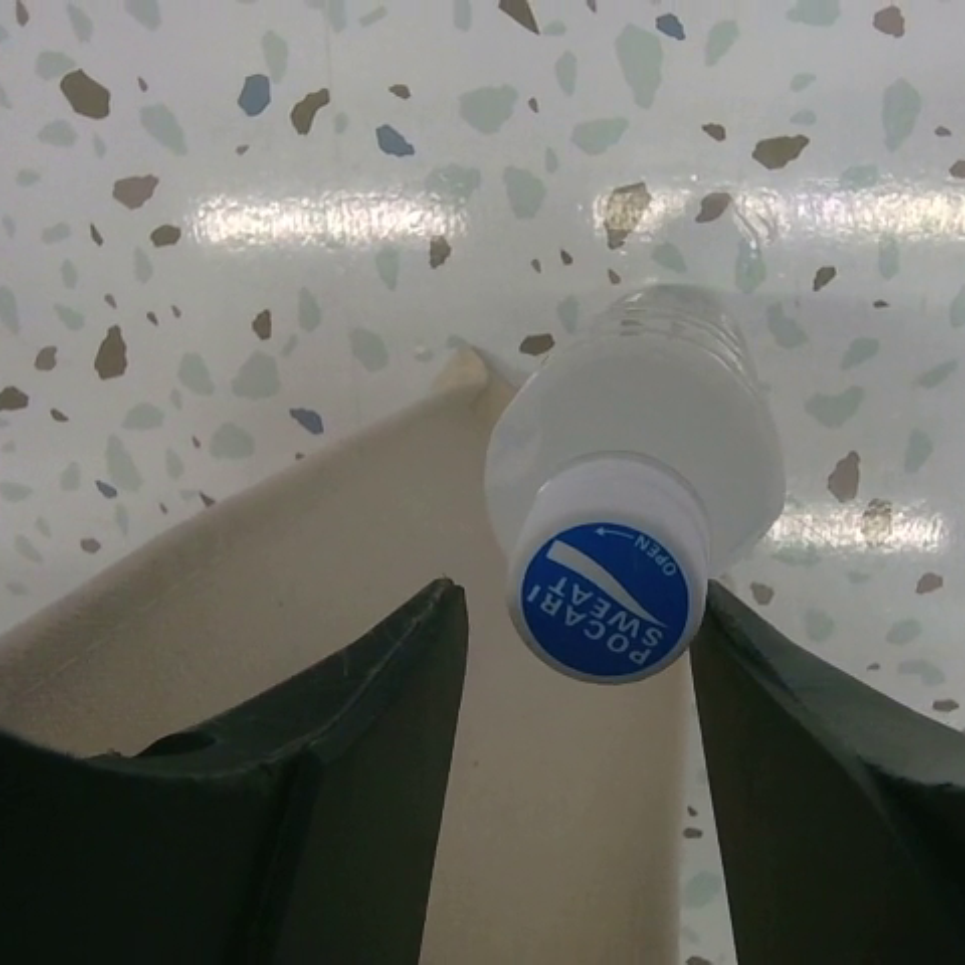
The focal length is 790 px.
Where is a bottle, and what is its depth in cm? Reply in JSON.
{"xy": [634, 467], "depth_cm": 12.2}
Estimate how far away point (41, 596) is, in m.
0.39
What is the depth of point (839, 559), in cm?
32.4
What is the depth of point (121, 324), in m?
0.34
